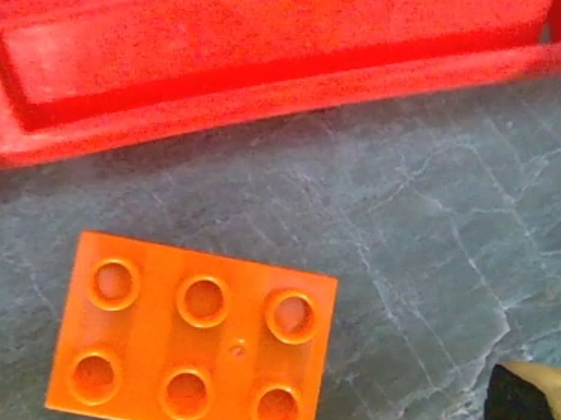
What planar move lines the claw up with the flat orange six-stud brick near (192,341), no forward motion in m?
left: 0.005 m and up: 0.001 m

How much does the wrist need to advance for the fingertips to be even with the flat orange six-stud brick near (192,341) in m?
0.012 m

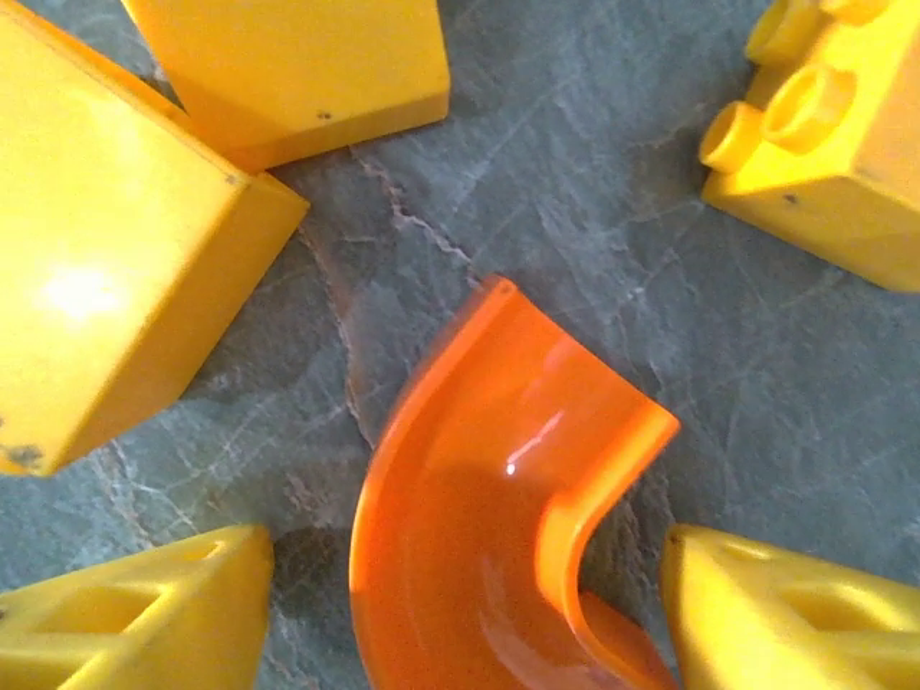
What planar move lines the claw up with the orange curved lego arch near (503,532), no forward motion in m?
right: 0.005 m and up: 0.013 m

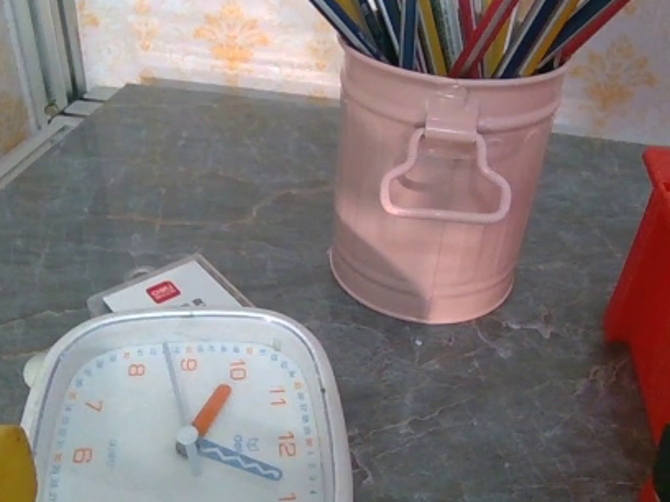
What planar move lines the claw up with the white clock near (188,466), no forward motion in m?
left: 0.041 m and down: 0.069 m

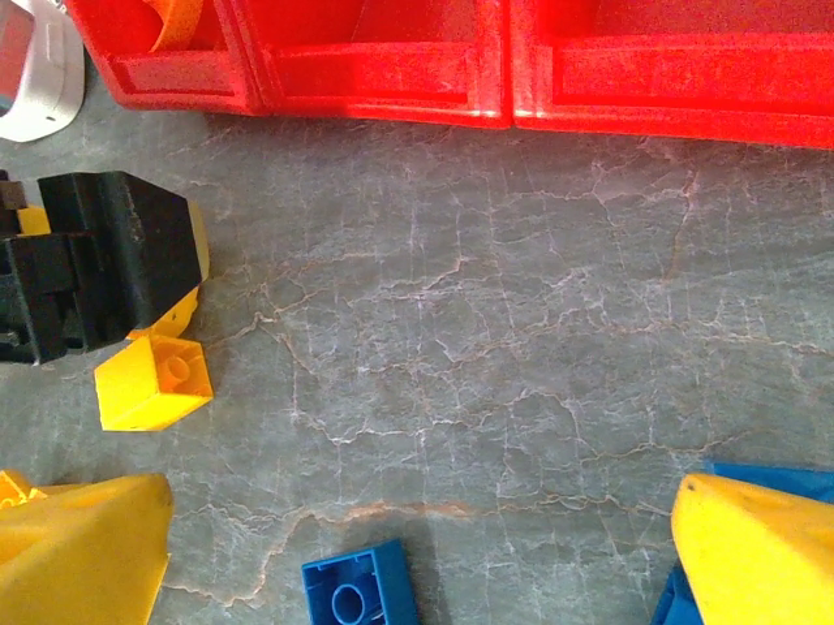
What planar move lines the claw up with the blue lego near (360,593), no forward motion in m?
left: 0.022 m and down: 0.091 m

